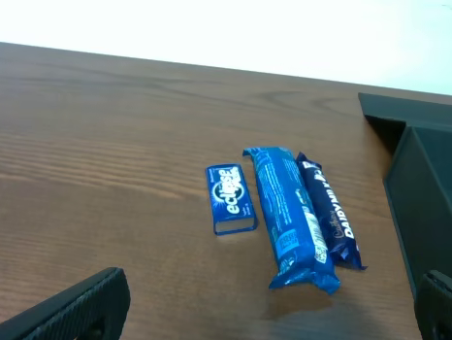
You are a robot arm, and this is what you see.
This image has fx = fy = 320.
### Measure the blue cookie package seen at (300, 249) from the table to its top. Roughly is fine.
~44 mm

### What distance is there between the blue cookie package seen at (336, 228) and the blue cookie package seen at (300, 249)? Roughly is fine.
~53 mm

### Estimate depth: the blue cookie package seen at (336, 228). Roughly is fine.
~279 mm

